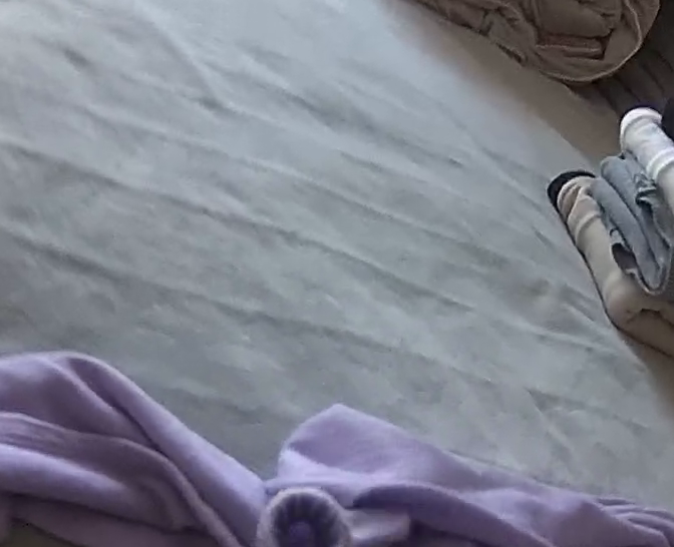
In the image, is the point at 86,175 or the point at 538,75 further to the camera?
the point at 538,75

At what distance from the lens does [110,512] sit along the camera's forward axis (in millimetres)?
179

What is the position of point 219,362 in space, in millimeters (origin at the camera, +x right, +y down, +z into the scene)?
(-41, 31, 258)

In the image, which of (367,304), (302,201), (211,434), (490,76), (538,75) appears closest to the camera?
(211,434)

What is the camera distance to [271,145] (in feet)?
1.37

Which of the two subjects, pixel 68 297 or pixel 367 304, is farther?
pixel 367 304

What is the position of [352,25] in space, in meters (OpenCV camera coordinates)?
(0.018, -0.251, 0.727)

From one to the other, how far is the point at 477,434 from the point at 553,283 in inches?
8.24

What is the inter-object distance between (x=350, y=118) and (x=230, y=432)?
1.072 feet

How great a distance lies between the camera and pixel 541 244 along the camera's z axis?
1.730 ft

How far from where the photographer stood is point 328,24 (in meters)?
0.68

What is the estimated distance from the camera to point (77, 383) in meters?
0.19

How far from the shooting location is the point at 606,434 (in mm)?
378

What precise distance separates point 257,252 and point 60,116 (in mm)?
115

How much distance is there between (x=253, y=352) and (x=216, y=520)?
9.6 centimetres

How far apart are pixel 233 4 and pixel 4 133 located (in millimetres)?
340

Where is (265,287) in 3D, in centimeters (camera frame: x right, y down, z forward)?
(-2.9, 0.5, 30.7)

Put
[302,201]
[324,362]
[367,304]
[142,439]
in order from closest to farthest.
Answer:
[142,439]
[324,362]
[367,304]
[302,201]

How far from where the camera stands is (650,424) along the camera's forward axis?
16.56 inches

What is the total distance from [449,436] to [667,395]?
0.818 feet

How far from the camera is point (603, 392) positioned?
16.33 inches

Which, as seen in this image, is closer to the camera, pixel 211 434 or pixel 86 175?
pixel 211 434

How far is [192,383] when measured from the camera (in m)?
0.24
